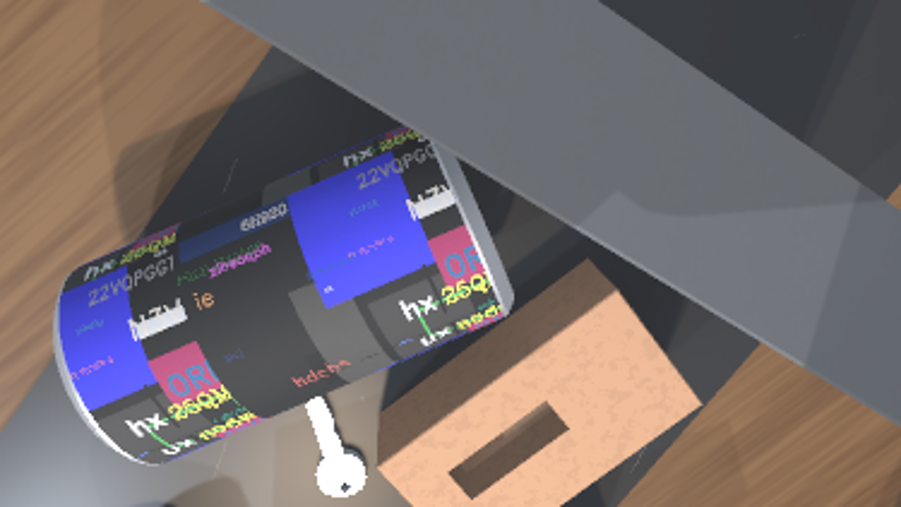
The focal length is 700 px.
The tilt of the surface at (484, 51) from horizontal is 0°.
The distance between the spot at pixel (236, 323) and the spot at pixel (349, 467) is 4.2 inches.
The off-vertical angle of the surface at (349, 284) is 84°.
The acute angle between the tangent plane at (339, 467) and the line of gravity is 88°.
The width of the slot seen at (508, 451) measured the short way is 0.5 inches.
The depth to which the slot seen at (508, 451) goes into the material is 0.6 inches.
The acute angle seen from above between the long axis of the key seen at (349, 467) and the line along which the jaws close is 83°.
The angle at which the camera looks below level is 74°.
